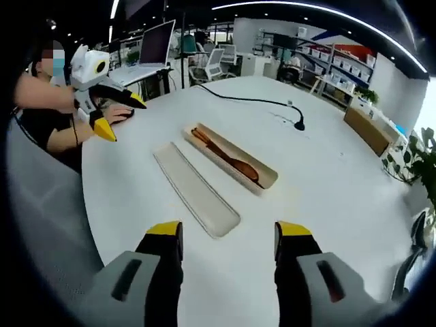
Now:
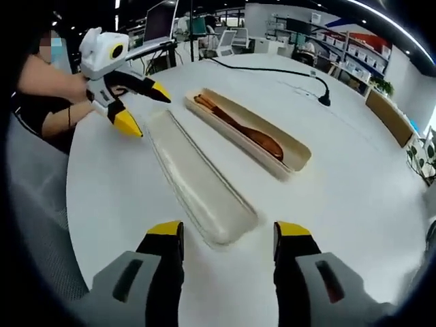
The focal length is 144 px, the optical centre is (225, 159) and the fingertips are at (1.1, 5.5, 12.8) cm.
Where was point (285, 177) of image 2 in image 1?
[259, 193]
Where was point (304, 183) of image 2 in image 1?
[277, 197]
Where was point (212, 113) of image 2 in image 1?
[206, 146]
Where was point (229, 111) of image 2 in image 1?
[220, 145]
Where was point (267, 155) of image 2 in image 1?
[246, 179]
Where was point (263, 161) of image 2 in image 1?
[244, 182]
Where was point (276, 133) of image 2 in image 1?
[254, 163]
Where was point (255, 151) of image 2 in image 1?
[238, 176]
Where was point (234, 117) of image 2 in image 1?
[224, 150]
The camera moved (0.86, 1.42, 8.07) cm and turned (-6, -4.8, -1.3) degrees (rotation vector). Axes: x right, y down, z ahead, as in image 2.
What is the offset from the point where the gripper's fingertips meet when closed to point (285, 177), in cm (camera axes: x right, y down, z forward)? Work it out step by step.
In image 1: (259, 193)
Lens distortion: too large to triangulate
Estimated depth ~ 15.3 cm
Right of the camera ~ 6.8 cm
Down from the camera ~ 2.1 cm
Offset = (right, down, depth) - fingertips = (6.8, 2.1, 15.3) - (1.1, 5.5, 12.8) = (5.7, -3.4, 2.5) cm
Between the fingers? no
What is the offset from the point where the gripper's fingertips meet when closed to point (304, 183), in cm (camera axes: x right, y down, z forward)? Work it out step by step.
In image 1: (277, 197)
Lens distortion: too large to triangulate
Estimated depth ~ 15.8 cm
Right of the camera ~ 9.9 cm
Down from the camera ~ 3.0 cm
Offset = (right, down, depth) - fingertips = (9.9, 3.0, 15.8) - (1.1, 5.5, 12.8) = (8.8, -2.5, 3.0) cm
Between the fingers? no
